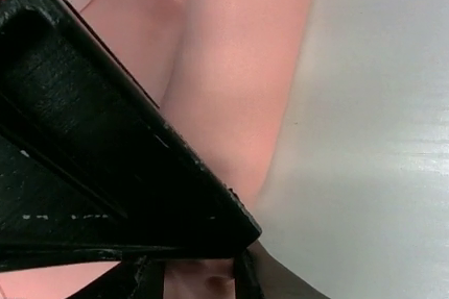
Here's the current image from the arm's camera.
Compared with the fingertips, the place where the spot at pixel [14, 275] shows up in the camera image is lower.
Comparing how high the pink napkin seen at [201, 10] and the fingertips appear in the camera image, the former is higher.
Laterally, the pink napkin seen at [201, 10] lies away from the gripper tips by 1 millimetre to the right.
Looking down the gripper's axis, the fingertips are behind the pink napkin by 59 millimetres.
